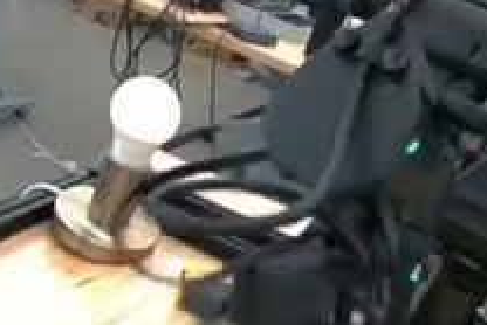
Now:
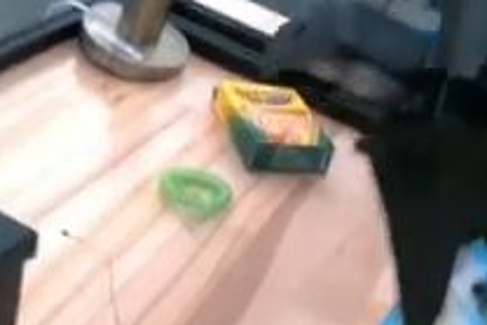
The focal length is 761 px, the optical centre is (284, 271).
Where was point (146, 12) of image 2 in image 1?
[116, 197]
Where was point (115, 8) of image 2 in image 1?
[88, 191]
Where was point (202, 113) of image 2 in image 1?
[170, 296]
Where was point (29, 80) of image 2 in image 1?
out of view
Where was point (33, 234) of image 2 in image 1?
out of view
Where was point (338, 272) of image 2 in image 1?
out of view
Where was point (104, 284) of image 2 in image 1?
out of view
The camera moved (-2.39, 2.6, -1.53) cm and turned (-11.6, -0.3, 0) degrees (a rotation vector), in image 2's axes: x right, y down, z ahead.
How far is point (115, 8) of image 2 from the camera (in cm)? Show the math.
Match in image 1: (88, 191)
Lens distortion: small
Without the rotation = (88, 191) rotated by (11.6, 0.3, 0) degrees = (84, 30)
Disparity in x = 84 - 115 = -31 px
Pixels from centre = 84 - 284 = -200 px
Depth = (focal length · move right - pixels from centre · move ahead) / disparity = (761 · (-2.39) - (-200) · (-1.53)) / (-31) = (-1818.79 - 306) / (-31) = -2124.79 / (-31) = 68.5 cm
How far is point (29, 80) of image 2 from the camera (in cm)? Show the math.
Match in image 1: out of view, so can't triangulate
Depth by eye ≈ 60.9 cm
